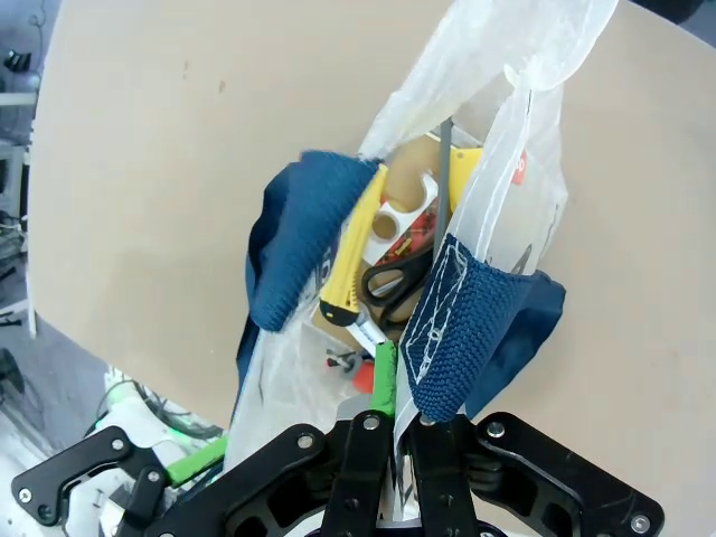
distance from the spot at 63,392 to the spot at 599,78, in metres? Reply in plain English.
The spot at 63,392 and the spot at 599,78 are 2.894 m apart.
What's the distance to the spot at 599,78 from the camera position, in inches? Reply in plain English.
The distance from the camera to the spot at 599,78 is 10.9 in.
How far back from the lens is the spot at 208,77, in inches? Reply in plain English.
The spot at 208,77 lies at roughly 14.4 in from the camera.
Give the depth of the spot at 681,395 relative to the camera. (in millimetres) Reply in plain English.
The camera is separated from the spot at 681,395 by 319 mm.
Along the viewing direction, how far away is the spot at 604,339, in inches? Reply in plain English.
The z-distance from the camera to the spot at 604,339 is 13.1 in.
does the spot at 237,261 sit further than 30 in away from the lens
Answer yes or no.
no
